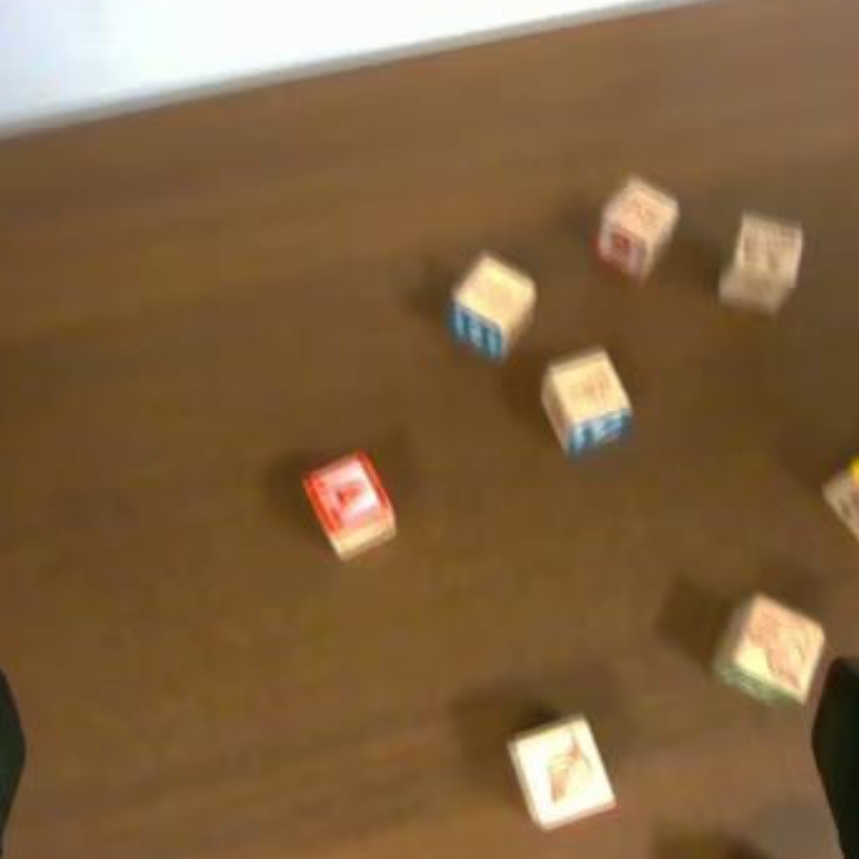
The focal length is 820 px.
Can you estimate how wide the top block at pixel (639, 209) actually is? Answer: Roughly 1.4 in.
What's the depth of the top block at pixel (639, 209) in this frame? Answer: Roughly 16.4 in.
